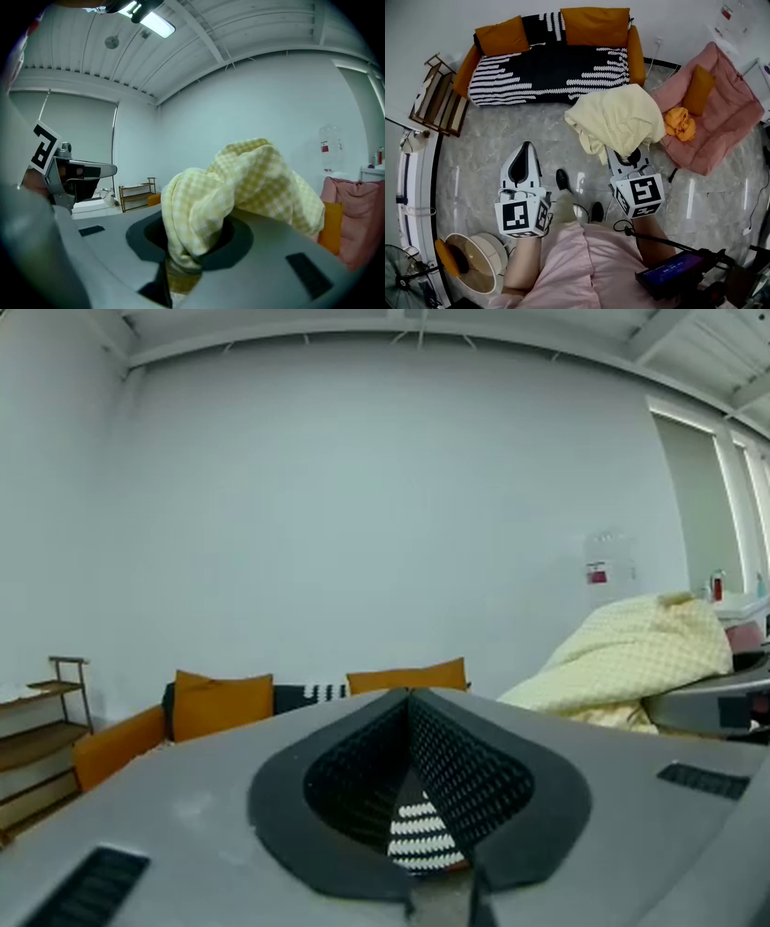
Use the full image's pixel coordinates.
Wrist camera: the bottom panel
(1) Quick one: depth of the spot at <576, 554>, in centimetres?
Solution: Approx. 130.9cm.
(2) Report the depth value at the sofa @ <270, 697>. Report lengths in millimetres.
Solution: Approx. 1231mm.
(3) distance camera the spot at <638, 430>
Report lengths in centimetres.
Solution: Approx. 123.6cm.
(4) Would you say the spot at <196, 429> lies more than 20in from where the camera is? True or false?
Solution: True.
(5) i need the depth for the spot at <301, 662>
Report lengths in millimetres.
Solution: Approx. 1324mm.
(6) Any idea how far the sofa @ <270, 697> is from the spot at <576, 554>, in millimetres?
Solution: Approx. 1691mm.
